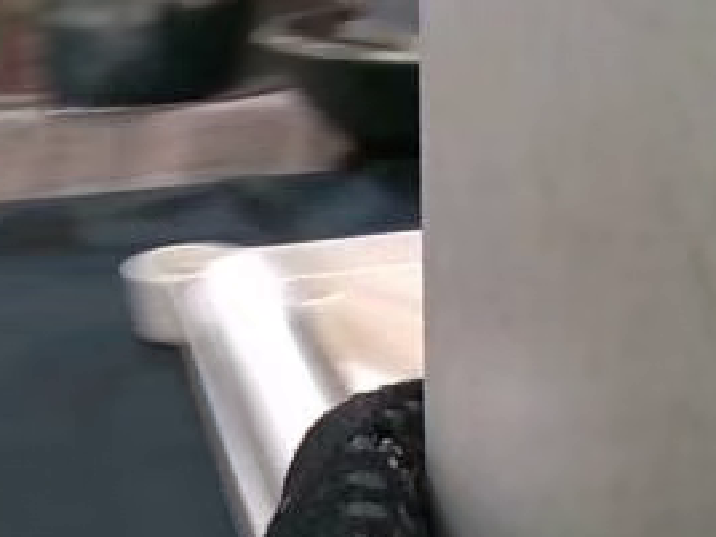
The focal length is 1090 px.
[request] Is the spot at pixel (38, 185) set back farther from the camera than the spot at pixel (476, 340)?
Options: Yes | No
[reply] Yes
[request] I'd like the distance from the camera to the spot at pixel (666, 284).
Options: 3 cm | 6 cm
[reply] 6 cm
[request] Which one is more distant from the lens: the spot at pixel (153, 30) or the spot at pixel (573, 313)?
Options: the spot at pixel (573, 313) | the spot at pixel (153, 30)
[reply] the spot at pixel (153, 30)
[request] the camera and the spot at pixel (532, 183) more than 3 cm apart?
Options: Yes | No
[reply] Yes
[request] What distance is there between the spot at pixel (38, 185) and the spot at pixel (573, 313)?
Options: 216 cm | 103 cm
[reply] 103 cm
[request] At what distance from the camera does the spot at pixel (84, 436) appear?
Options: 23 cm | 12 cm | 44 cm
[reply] 44 cm
